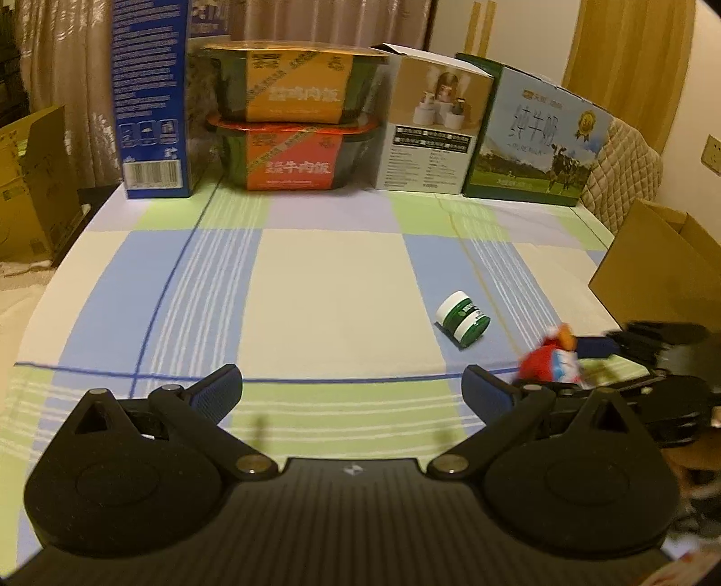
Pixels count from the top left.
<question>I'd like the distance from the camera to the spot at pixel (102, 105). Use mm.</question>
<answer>937 mm</answer>
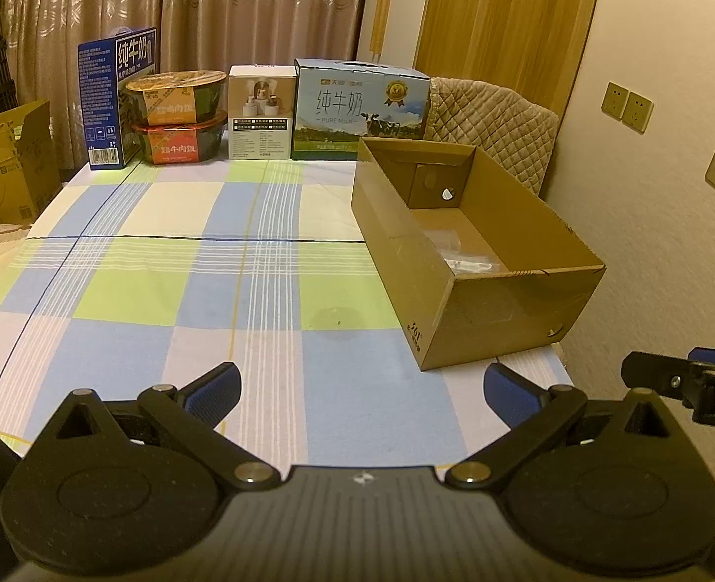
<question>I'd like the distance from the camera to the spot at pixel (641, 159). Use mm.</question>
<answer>650 mm</answer>
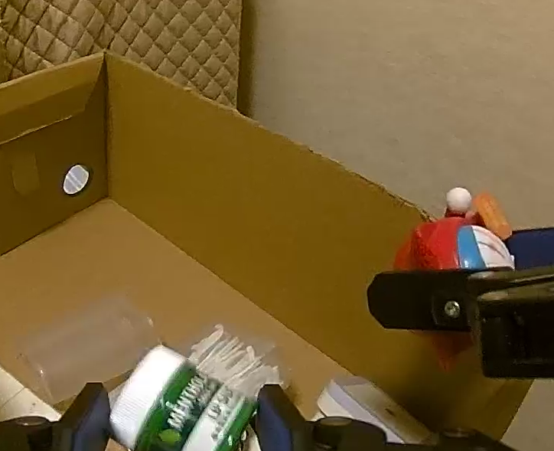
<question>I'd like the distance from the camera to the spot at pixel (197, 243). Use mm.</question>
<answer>397 mm</answer>
